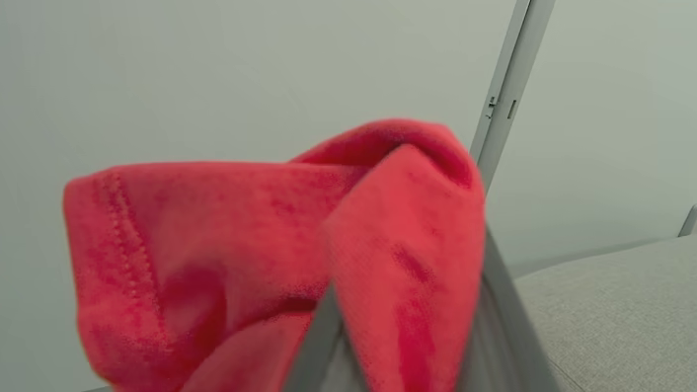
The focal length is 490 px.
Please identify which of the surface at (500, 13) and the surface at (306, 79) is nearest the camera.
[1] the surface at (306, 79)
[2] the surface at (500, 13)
1
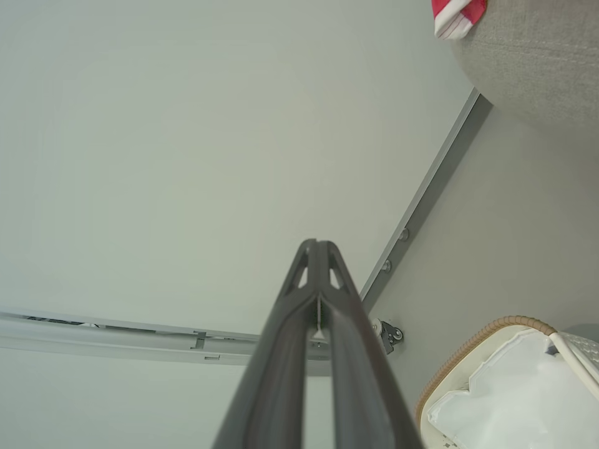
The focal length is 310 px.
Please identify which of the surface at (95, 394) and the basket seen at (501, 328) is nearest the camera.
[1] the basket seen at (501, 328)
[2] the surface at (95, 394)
1
